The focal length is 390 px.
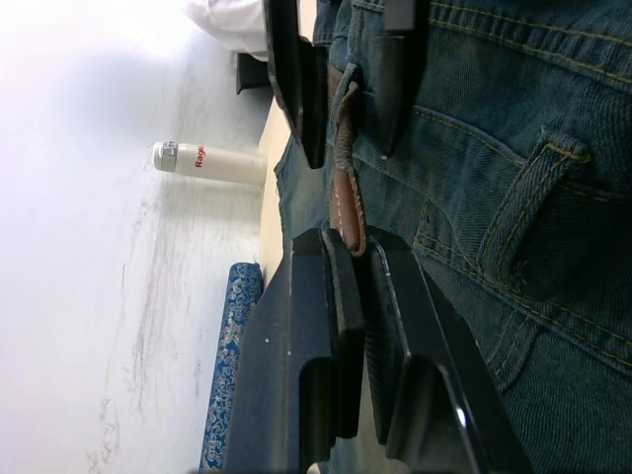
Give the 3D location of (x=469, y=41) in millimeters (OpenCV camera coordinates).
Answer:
(67, -82, 162)

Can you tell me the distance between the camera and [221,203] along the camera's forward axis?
78.4 cm

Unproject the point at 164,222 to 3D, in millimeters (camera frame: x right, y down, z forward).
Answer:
(-282, -24, 739)

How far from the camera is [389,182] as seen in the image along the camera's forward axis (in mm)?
237

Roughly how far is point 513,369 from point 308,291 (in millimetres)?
113

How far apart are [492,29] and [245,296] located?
552 mm

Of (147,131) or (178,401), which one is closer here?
(178,401)

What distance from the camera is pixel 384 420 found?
6.6 centimetres

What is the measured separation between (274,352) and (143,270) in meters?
0.69

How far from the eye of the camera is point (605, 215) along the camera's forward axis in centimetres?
10.9

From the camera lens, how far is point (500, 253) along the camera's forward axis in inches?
5.12

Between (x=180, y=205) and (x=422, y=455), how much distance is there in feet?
2.49

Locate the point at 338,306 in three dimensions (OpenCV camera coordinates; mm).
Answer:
(4, 12, 66)

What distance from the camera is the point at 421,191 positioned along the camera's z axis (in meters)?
0.20

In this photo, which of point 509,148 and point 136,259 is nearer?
point 509,148

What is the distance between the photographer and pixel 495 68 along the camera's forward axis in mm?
149

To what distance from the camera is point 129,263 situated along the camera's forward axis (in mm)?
689

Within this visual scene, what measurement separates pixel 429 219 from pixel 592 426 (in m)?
0.11

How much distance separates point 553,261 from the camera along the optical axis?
11.9 centimetres

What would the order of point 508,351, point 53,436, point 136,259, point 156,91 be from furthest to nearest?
1. point 156,91
2. point 136,259
3. point 53,436
4. point 508,351

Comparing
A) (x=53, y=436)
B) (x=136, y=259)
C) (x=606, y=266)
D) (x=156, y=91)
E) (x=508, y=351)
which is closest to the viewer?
(x=606, y=266)

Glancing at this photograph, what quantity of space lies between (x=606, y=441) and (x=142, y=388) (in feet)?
2.03

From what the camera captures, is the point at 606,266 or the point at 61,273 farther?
the point at 61,273
